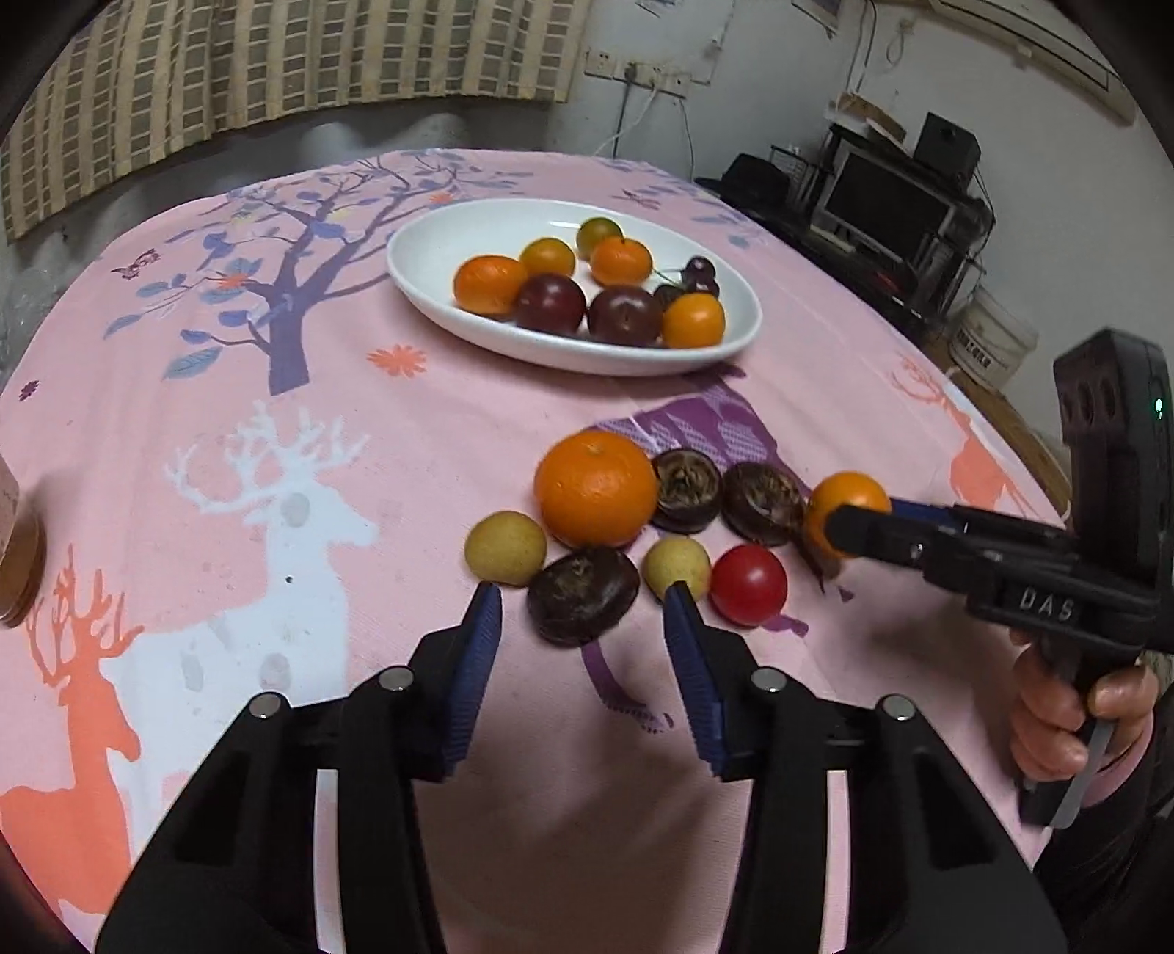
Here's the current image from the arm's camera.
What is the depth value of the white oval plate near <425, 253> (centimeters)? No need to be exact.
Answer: 28 cm
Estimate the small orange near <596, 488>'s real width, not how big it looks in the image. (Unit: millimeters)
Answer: 42 mm
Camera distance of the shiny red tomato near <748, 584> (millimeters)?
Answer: 148 mm
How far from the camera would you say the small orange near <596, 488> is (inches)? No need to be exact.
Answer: 6 in
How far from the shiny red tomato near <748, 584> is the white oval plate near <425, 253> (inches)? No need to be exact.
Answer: 11 in
